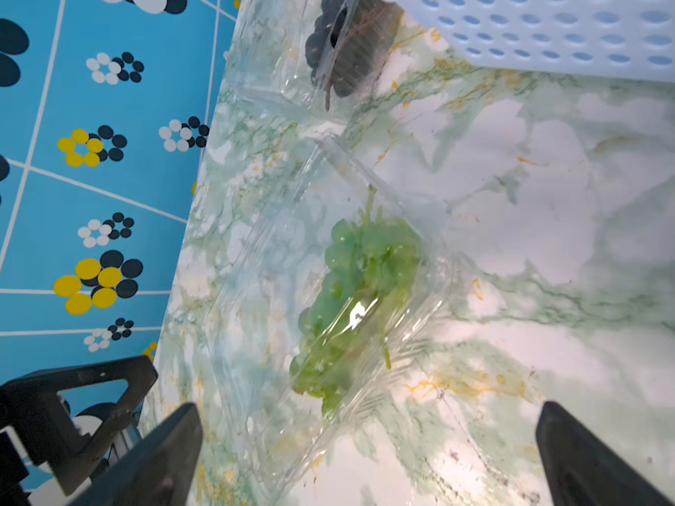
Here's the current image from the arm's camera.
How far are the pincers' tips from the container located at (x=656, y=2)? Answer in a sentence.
The container located at (x=656, y=2) is 6.0 in away.
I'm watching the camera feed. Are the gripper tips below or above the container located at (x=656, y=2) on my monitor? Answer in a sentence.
In the image, the gripper tips are below the container located at (x=656, y=2).
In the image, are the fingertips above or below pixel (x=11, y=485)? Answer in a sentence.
In the image, the fingertips are above pixel (x=11, y=485).
